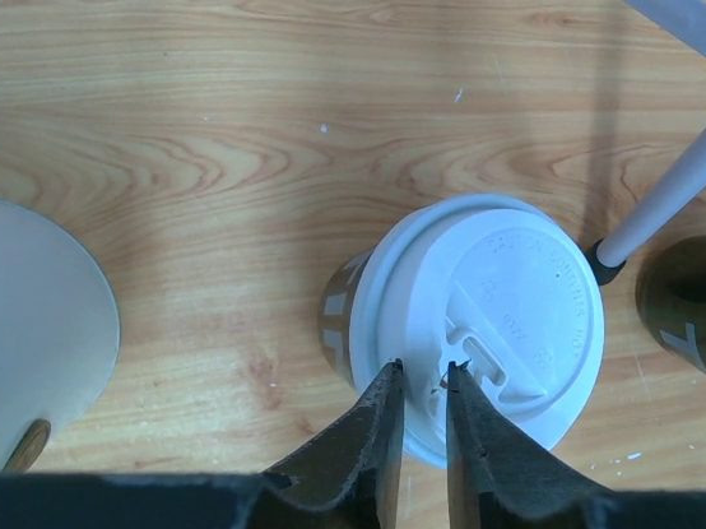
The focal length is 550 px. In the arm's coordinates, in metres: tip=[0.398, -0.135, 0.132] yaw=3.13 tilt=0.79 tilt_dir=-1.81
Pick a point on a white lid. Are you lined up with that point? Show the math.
White lid: pixel (478, 293)
Where the gripper would land if lowered vertically: (370, 315)
Gap right in the image ≈ 0.017 m
Gap up in the image ≈ 0.021 m
Image right, in the arm's axes = (cos(yaw), sin(yaw)) = (cos(3.13), sin(3.13)) = (-1.000, 0.012)
Image up, in the arm's axes = (-sin(yaw), cos(yaw)) = (-0.012, -1.000)
Move = gap right × image right + gap up × image up = 0.017 × (-1.000, 0.012) + 0.021 × (-0.012, -1.000) = (-0.017, -0.021) m
New position = tip + move = (0.398, -0.135) + (-0.017, -0.021) = (0.381, -0.156) m
Length of the move = √((-0.017)² + (-0.021)²) = 0.027 m
Lined up (within 0.02 m)? 0.027 ≥ 0.02, so no
